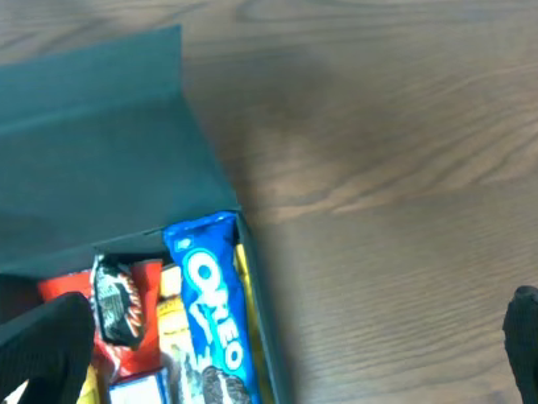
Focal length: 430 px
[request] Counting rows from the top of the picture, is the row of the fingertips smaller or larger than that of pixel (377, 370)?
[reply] smaller
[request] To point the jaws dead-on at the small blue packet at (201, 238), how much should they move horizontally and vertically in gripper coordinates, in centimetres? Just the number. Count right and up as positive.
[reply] (-7.5, -12.1)
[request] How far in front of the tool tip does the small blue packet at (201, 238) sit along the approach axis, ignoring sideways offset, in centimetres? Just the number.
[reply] 20.9
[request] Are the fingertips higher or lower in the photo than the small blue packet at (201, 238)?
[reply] lower
